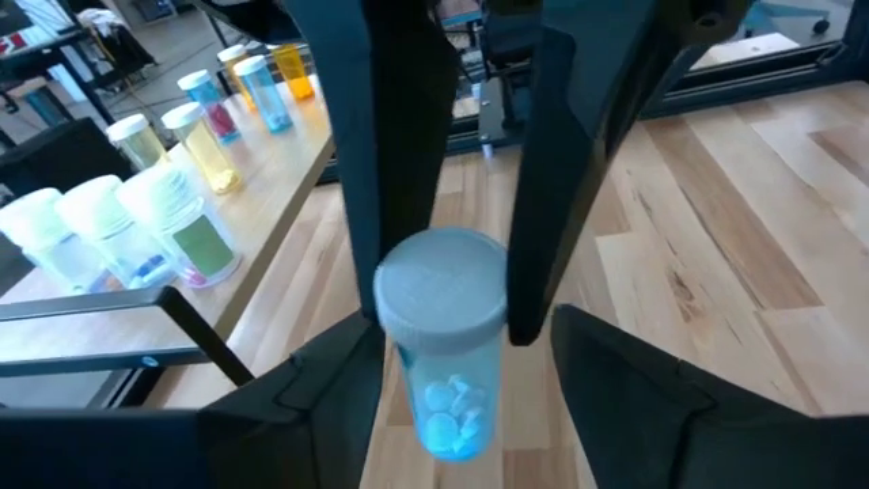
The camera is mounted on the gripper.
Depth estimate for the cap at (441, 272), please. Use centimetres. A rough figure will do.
9 cm
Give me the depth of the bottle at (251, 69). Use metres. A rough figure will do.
0.36 m
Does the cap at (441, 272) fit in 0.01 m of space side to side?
no
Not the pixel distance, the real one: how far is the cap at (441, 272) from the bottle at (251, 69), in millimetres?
354 mm
